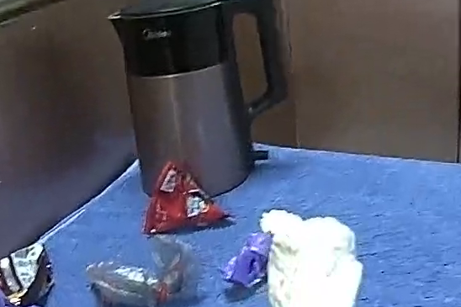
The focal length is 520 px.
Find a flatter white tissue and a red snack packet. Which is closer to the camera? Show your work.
Flatter white tissue: pixel (312, 263), depth ≈ 12.3 cm
Red snack packet: pixel (177, 206), depth ≈ 55.5 cm
Depths: 12.3 < 55.5
Closer: flatter white tissue
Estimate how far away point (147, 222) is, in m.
0.553
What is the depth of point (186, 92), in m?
0.573
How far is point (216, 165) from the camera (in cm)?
62.4
